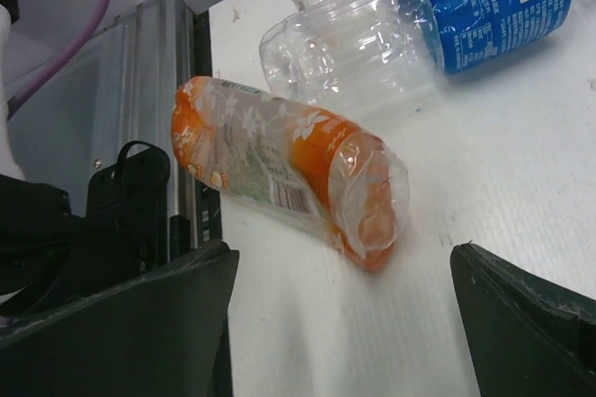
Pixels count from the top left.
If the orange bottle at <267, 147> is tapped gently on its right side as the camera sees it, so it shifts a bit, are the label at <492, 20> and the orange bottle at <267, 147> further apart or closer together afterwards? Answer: further apart
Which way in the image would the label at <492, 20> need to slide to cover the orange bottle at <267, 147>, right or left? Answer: left
